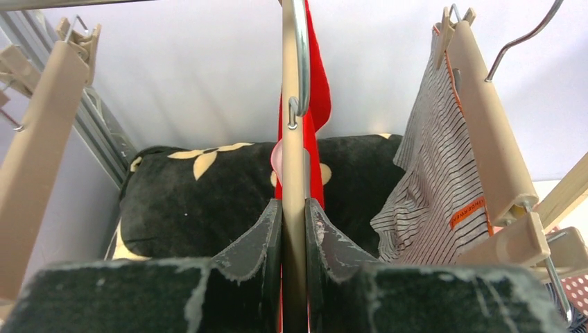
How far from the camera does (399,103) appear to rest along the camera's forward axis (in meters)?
0.602

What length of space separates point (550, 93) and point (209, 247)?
0.709 metres

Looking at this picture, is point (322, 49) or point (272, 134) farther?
point (272, 134)

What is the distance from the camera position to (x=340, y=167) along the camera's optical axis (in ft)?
1.698

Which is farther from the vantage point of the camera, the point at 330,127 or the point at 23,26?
the point at 330,127

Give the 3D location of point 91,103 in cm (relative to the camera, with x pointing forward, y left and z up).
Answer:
(49.9, 34.9, 10.8)

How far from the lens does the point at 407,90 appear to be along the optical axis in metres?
0.582

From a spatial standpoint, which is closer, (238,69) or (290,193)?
(290,193)

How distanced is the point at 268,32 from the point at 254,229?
45.0 cm

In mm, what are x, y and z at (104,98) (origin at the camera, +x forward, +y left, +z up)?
(533, 349, 124)

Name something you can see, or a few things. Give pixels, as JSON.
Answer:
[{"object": "wooden hanger", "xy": [293, 173]}]

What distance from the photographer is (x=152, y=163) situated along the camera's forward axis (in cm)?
57.0

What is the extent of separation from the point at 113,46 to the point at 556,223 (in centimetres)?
65.1

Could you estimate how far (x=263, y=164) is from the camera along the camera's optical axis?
51.8 centimetres

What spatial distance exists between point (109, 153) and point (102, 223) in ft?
0.428

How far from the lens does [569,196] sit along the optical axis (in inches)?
11.79

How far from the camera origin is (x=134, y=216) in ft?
1.594

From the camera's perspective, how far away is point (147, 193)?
50.8 cm
